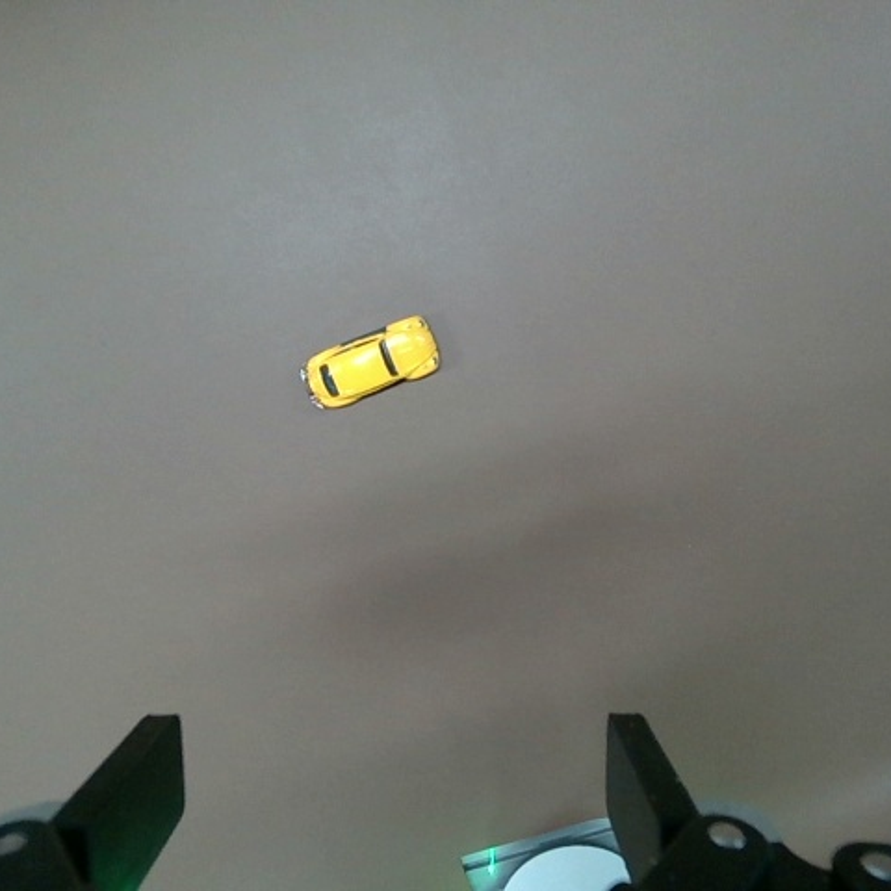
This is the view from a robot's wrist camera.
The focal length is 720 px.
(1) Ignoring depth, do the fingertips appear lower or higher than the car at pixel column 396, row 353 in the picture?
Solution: lower
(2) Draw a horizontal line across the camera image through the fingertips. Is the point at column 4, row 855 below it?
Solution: yes
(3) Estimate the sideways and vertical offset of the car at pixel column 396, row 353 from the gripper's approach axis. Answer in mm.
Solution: 26 mm left, then 104 mm up
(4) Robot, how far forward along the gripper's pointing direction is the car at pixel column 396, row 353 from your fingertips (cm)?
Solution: 40.2 cm
